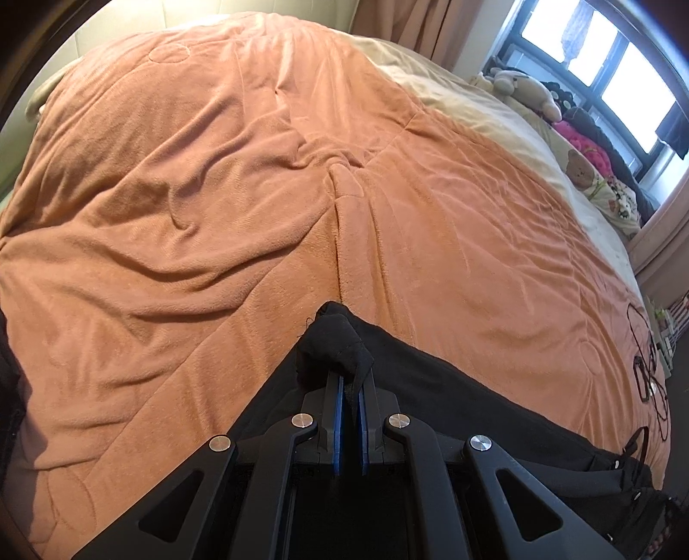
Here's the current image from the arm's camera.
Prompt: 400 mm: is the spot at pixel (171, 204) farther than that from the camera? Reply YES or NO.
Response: NO.

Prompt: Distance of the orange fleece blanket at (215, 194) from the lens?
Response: About 197 mm.

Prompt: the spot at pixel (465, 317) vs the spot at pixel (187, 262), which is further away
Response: The spot at pixel (465, 317).

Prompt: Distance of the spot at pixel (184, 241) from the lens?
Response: About 175 mm.

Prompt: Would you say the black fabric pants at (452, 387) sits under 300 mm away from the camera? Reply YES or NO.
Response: YES.

